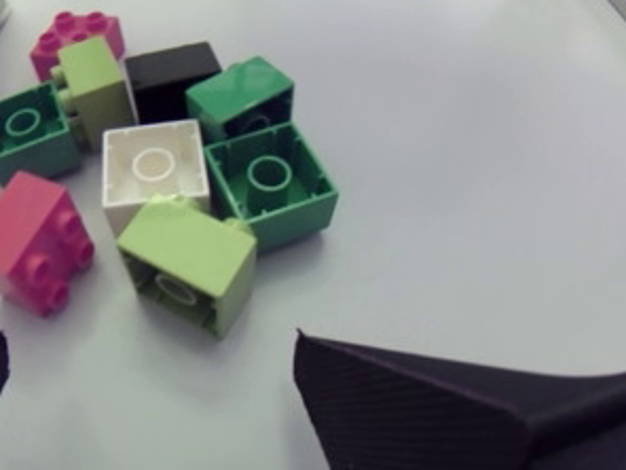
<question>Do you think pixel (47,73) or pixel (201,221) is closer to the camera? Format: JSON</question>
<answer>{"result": "pixel (201,221)"}</answer>
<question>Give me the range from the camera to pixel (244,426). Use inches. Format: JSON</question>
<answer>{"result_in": 4.9}</answer>
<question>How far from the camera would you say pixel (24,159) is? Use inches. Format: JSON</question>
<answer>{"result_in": 5.5}</answer>
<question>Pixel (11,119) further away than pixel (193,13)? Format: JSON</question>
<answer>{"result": false}</answer>
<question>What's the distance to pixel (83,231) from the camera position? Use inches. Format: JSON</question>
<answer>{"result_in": 5.2}</answer>
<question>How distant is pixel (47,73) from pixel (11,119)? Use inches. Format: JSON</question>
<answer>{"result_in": 1.7}</answer>
